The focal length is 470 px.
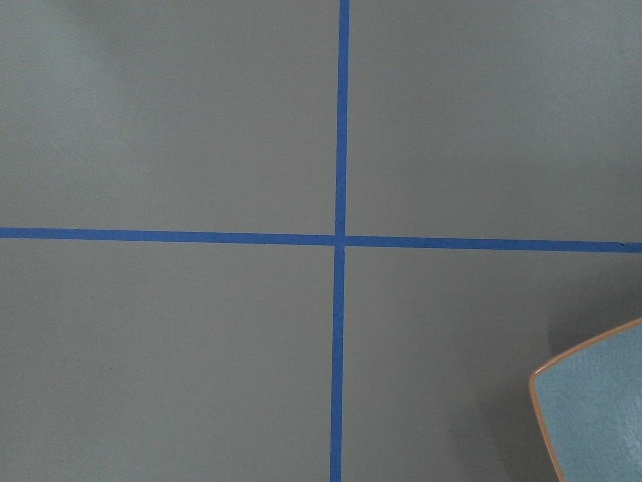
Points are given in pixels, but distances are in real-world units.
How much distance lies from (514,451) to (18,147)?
0.551 metres

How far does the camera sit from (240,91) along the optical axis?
466 millimetres

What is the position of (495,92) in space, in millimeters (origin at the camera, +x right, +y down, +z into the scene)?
(173, -149, 463)

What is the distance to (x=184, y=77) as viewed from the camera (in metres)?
0.468

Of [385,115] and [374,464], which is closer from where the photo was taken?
[374,464]

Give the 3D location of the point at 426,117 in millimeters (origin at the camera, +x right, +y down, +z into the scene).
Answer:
(104, -123, 460)

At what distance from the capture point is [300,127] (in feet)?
1.510

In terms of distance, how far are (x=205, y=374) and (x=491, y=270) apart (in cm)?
28.3

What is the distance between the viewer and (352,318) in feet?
1.425

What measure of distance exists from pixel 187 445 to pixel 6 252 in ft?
0.825

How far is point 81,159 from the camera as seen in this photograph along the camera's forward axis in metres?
0.457

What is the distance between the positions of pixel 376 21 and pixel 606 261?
0.325 m

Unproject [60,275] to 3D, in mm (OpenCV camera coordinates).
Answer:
(-247, 31, 441)

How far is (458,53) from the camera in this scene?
0.470 meters

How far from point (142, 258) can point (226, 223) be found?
8.5 centimetres

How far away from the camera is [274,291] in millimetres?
438

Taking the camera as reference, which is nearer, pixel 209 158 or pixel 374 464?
pixel 374 464

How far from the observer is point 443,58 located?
46.9 centimetres

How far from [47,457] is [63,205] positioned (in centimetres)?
23.3

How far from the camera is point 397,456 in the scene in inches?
16.41
